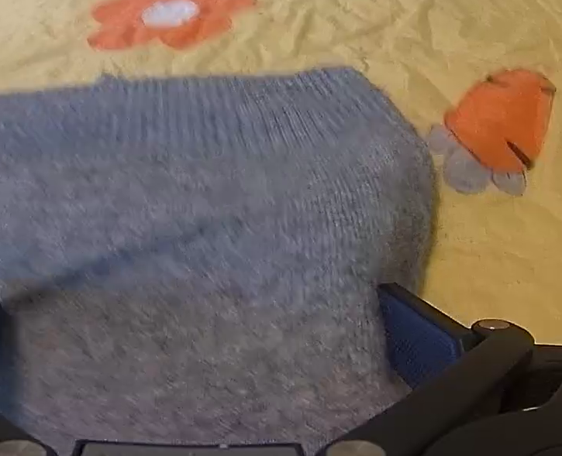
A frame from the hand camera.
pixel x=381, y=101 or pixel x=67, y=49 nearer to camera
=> Pixel x=381, y=101
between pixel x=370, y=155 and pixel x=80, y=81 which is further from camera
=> Pixel x=80, y=81
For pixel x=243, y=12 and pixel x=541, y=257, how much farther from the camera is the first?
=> Approximately 127 millimeters
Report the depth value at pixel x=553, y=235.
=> Approximately 191 millimeters
